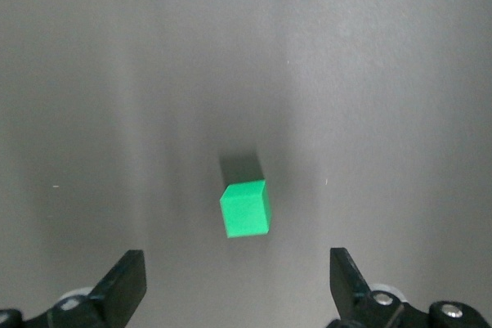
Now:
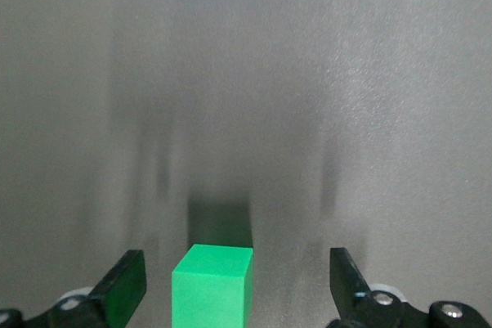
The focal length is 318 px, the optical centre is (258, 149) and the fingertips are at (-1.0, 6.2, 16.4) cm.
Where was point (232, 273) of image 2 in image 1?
[254, 192]
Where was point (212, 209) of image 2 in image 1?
[235, 160]
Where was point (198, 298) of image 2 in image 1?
[238, 211]
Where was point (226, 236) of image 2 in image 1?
[247, 175]
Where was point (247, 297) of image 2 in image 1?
[266, 205]
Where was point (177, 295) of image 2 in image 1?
[226, 212]
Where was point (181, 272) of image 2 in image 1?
[225, 199]
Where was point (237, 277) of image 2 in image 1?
[257, 195]
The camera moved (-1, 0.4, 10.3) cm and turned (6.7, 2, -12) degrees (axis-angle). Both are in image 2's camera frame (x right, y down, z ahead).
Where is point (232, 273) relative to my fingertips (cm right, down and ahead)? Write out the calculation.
Same point in image 1: (254, 192)
Lens distortion: small
With the camera's turn undone = (254, 192) rotated by (-6.7, -2, 12) degrees = (230, 227)
Disparity in y = 227 - 273 = -46 px
Pixels from centre = 227 - 149 = 78 px
Depth = (focal length * move down - pixels from centre * move ahead) / disparity = (318 * 0.4 - 78 * 10.3) / (-46) = (127.2 - 803.4) / (-46) = -676.2 / (-46) = 14.7 cm
Right of the camera = (x - centre x) * depth / focal length = (232 - 258) * 14.7 / 318 = -1.2 cm
Down from the camera = (y - centre y) * depth / focal length = (273 - 149) * 14.7 / 318 = 5.7 cm
Offset = (right, down, depth) - fingertips = (-1.2, 5.7, 14.7) - (-1.0, 6.2, 16.4) = (-0.2, -0.5, -1.7) cm
Between the fingers? yes
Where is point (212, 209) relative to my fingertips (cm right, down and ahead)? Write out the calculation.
Same point in image 1: (235, 160)
Lens distortion: small
With the camera's turn undone = (235, 160) rotated by (-6.7, -2, 12) degrees = (218, 191)
Disparity in y = 191 - 209 = -18 px
Pixels from centre = 191 - 149 = 42 px
Depth = (focal length * move down - pixels from centre * move ahead) / disparity = (318 * 0.4 - 42 * 10.3) / (-18) = (127.2 - 432.6) / (-18) = -305.4 / (-18) = 17.0 cm
Right of the camera = (x - centre x) * depth / focal length = (212 - 258) * 17.0 / 318 = -2.5 cm
Down from the camera = (y - centre y) * depth / focal length = (209 - 149) * 17.0 / 318 = 3.2 cm
Offset = (right, down, depth) - fingertips = (-2.5, 3.2, 17.0) - (-1.0, 6.2, 16.4) = (-1.5, -3.0, 0.6) cm
Between the fingers? no
